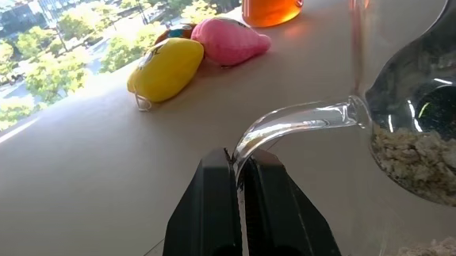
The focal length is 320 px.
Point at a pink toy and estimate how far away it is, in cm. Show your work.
Position in the image: (229, 42)
Endpoints: (195, 26), (254, 56)
Apparent span = √((254 − 195)² + (56 − 26)²) = 66 px
Actual span ≈ 8.5 cm
Depth = focal length × actual span / apparent span = 320 × 8.5 / 66 = 41.2 cm
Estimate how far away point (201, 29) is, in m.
0.397
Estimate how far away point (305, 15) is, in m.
0.465
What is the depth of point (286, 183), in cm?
7.5
